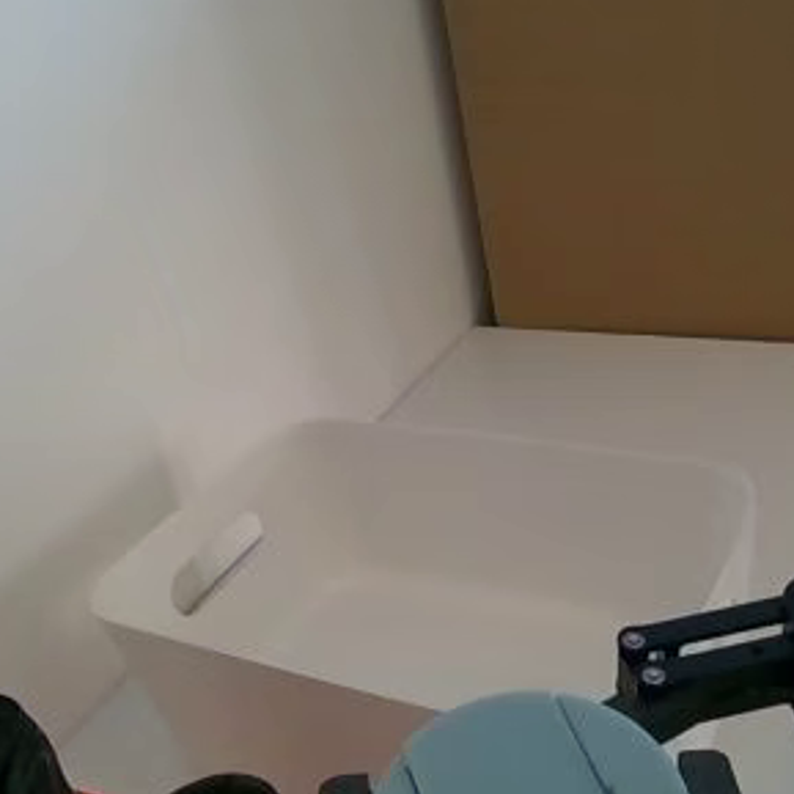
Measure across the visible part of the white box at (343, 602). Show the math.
True size ≈ 30.1 cm
Endpoints: (139, 681), (703, 464)
Size in pixels = sqrt((703 - 139)^2 + (681 - 464)^2) = 604 px
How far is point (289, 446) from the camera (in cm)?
65.2
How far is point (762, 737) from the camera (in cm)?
54.3
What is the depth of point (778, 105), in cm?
78.1
